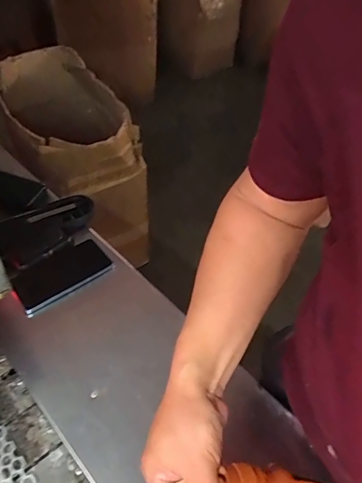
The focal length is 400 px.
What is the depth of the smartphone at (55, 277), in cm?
66.7
